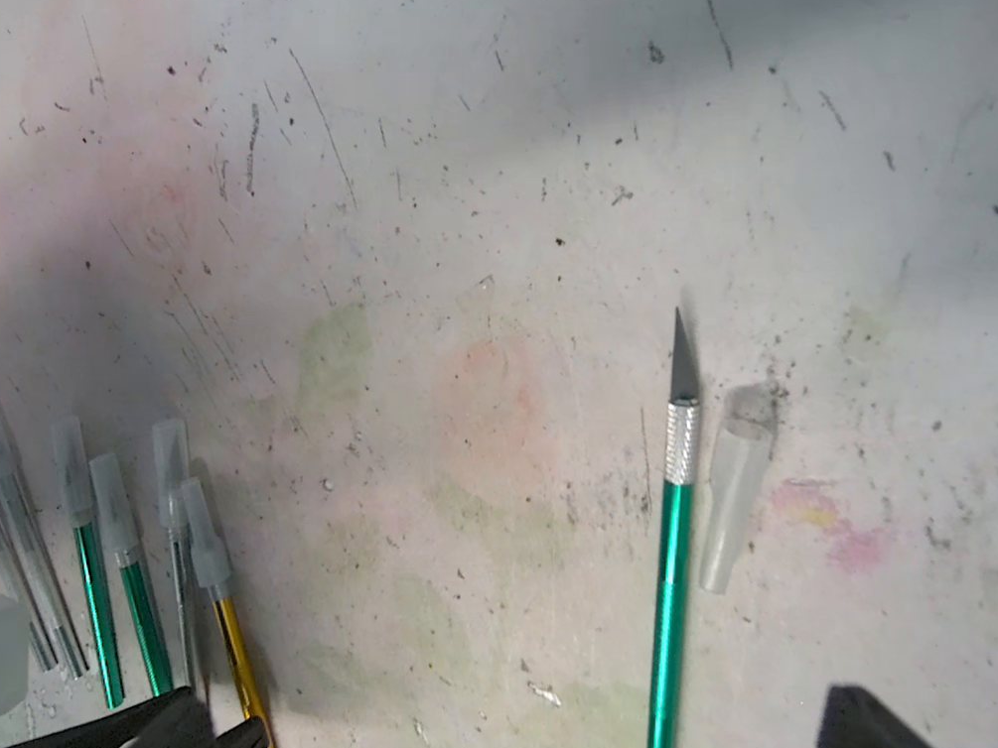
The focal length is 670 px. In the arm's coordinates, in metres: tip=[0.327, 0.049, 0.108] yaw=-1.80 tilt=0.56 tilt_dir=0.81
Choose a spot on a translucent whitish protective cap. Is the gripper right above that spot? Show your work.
Translucent whitish protective cap: pixel (742, 448)
Spot straight below the gripper: (679, 483)
Offset right in the image ≈ 0.016 m
Offset up in the image ≈ 0.012 m
Image right, in the arm's axes = (cos(yaw), sin(yaw)) = (cos(-1.80), sin(-1.80)) = (-0.227, -0.974)
Image up, in the arm's axes = (-sin(yaw), cos(yaw)) = (0.974, -0.227)
Move = offset right · image right + offset up · image up = 0.016 · (-0.227, -0.974) + 0.012 · (0.974, -0.227) = (0.008, -0.018) m
New position = tip + move = (0.327, 0.049) + (0.008, -0.018) = (0.335, 0.031) m
Distance to move = √(0.008² + (-0.018)²) = 0.01970 m
Lined up (within 0.02 m)? 0.01970 < 0.02, so yes
